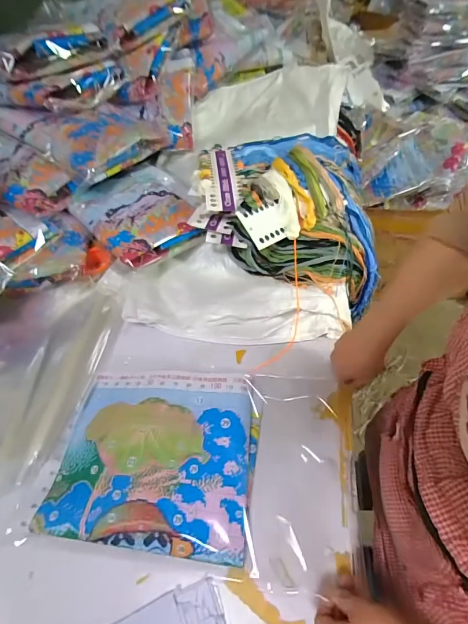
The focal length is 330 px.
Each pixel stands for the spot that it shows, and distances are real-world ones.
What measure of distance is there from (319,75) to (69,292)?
0.859 m

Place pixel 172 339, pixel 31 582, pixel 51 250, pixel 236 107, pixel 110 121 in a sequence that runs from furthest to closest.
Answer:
pixel 236 107 → pixel 110 121 → pixel 51 250 → pixel 172 339 → pixel 31 582

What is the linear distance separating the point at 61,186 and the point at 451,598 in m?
0.877

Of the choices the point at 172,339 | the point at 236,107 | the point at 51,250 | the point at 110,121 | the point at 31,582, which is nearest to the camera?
the point at 31,582

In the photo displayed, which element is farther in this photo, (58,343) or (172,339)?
(58,343)

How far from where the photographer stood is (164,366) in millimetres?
608

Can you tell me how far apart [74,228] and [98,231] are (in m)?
0.103

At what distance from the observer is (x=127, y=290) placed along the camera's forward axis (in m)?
0.662

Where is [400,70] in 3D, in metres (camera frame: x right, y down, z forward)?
(0.785, -1.141, 1.575)

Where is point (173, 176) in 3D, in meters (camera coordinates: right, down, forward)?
(-0.154, -0.343, 0.843)

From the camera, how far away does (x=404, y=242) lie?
118.5cm

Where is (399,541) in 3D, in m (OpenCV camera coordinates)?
(0.196, 0.272, 0.394)

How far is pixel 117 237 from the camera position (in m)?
0.661

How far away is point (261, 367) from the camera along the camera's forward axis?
0.604 metres

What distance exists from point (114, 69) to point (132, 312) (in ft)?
2.084

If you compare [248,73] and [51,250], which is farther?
[248,73]

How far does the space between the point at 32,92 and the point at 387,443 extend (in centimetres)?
93.7

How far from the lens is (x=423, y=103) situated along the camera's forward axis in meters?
1.518

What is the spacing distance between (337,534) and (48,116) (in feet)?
3.093

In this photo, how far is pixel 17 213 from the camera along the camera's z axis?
2.270ft

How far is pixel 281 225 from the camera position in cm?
64.1

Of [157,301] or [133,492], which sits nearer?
[133,492]

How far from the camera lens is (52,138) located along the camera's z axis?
70.9cm
